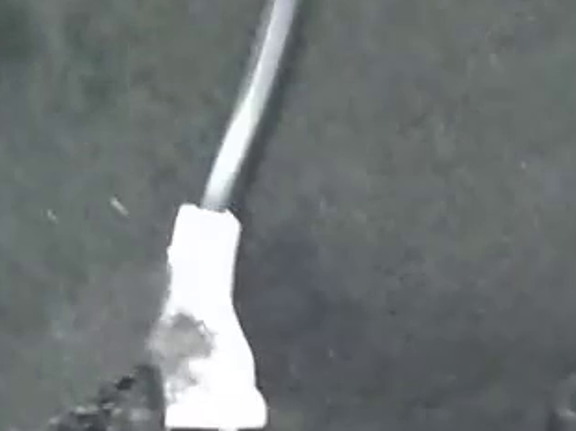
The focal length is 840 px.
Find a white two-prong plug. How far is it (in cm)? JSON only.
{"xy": [200, 346], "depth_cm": 15.1}
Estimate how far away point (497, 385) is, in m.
0.16
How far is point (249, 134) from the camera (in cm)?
14.5
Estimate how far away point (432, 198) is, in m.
0.15
